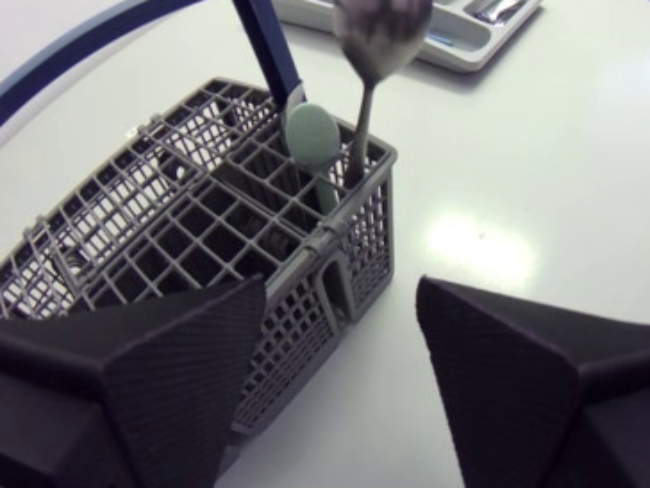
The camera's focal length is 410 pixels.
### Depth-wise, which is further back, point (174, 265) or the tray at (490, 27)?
the tray at (490, 27)

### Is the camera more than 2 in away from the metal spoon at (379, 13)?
yes

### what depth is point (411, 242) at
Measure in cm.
29.7 cm

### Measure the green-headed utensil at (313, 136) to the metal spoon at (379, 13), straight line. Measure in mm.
86 mm

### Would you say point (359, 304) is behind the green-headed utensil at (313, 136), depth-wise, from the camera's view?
yes

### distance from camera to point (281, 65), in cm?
18.6 cm

